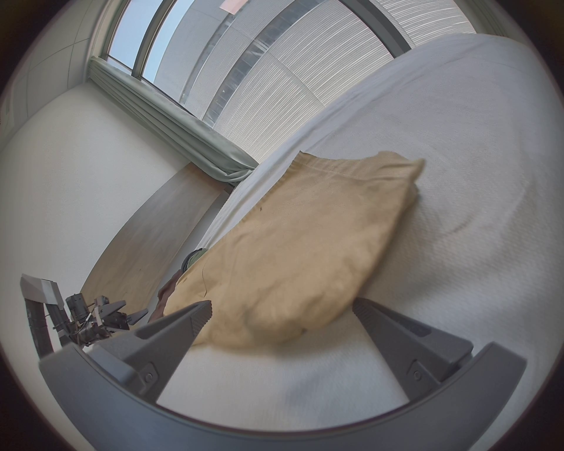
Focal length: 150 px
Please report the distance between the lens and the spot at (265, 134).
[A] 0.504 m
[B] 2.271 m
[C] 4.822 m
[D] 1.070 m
D
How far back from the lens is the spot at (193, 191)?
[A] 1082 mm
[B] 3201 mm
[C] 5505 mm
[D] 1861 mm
A
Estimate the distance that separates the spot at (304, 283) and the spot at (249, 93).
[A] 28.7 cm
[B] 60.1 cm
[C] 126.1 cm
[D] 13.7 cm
C
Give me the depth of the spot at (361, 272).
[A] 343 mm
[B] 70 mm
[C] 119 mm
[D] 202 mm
B
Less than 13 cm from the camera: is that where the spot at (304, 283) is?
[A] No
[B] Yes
B
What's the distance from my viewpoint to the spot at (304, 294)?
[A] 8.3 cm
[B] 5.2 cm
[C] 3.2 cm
A
